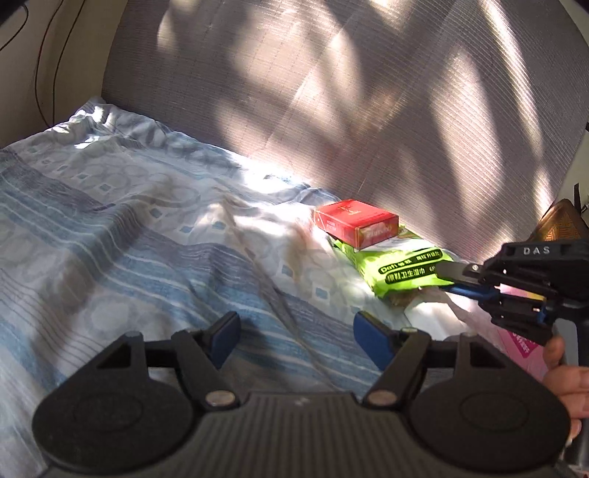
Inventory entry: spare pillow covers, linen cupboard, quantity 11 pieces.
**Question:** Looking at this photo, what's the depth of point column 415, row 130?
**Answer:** 325 mm

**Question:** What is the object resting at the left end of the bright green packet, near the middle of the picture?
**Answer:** It is a small red box.

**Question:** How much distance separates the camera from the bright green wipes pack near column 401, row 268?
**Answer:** 235 mm

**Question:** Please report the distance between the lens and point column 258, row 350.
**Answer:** 149 mm

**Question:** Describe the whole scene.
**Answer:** A bed covered with a white and blue patterned sheet sits in patchy sunlight, with a large greyish surface rising behind it. A few small packaged items lie on the bed towards the right. Black gripper parts fill the bottom of the view, and a hand holding a black device shows at the right edge.

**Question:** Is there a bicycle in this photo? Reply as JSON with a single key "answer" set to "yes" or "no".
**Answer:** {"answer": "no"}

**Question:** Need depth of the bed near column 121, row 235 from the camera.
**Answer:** 171 mm

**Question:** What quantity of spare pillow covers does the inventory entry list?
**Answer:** The entry lists 11 pieces.

